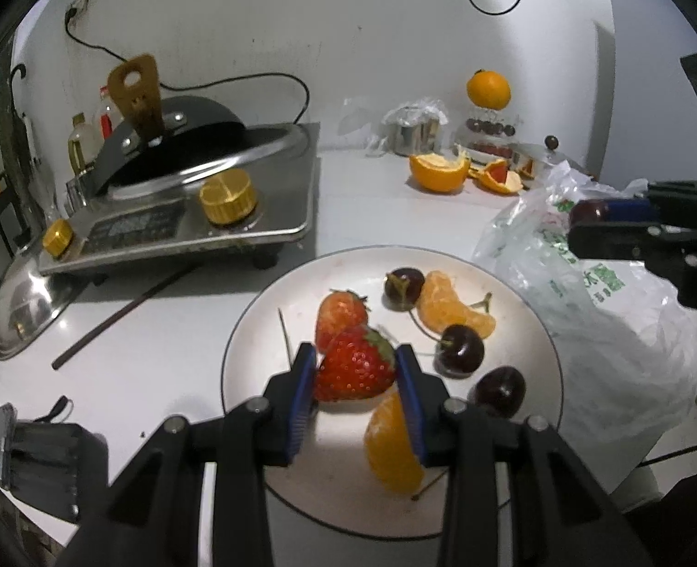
[request] Depth to point (x=393, y=281), please. Answer in cm. Tell me briefly.
[reply] Looks like 18.2 cm.
[request] What depth does the camera see point (x=371, y=163) at? Answer in cm. Tell me briefly.
[reply] Estimated at 49.9 cm.
[request] What's the distance from my viewpoint to point (x=400, y=186)? Answer in cm. Tell me briefly.
[reply] Close to 39.9 cm.
[request] Find the depth of point (x=256, y=344). Answer in cm. Tell me briefly.
[reply] It's roughly 15.5 cm from the lens.
[request] distance from camera to point (x=394, y=114)? Answer in cm. Tell me briefly.
[reply] That's 49.1 cm.
[request] Who's farther from the camera here, point (x=558, y=236) or point (x=231, y=280)? Tell me briefly.
[reply] The farther one is point (x=558, y=236).
[request] Please compute the straight-line distance between point (x=400, y=186) and point (x=371, y=163). Answer in cm. Tell me briefly.
[reply] 13.4 cm
